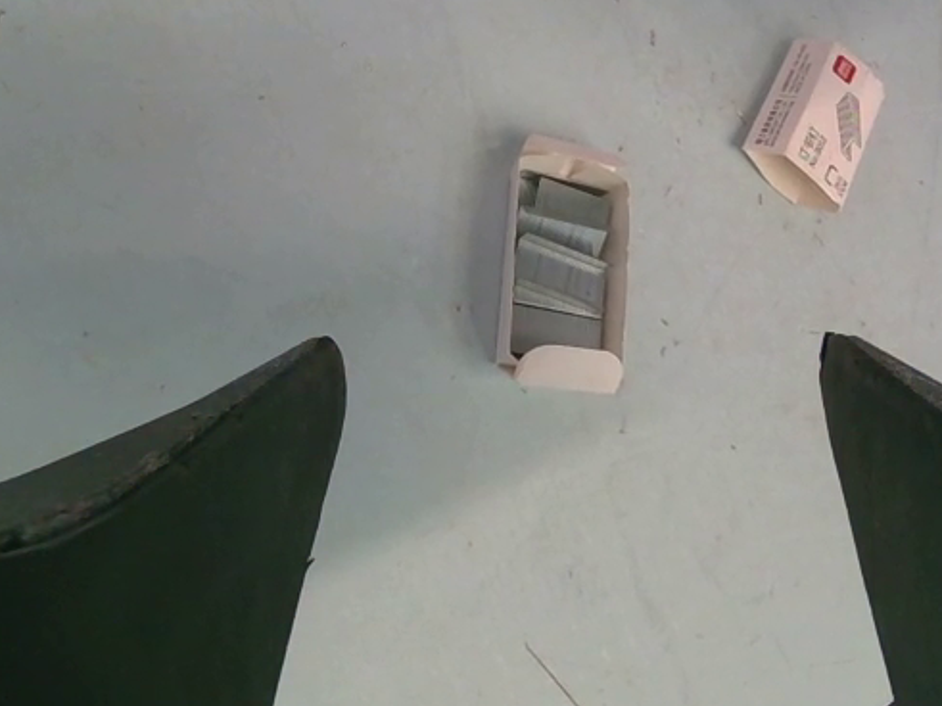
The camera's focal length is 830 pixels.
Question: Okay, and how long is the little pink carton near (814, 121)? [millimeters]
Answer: 54 millimeters

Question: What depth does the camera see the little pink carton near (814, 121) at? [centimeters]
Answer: 27 centimeters

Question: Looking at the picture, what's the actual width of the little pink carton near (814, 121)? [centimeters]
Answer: 4 centimeters

